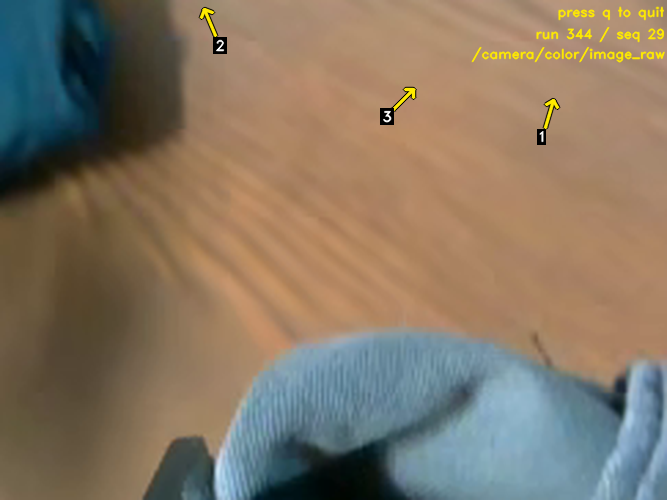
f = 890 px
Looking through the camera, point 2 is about 54.9 cm away.
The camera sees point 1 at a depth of 43.5 cm.
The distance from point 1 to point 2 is 23.1 cm.
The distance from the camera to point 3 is 46.4 cm.
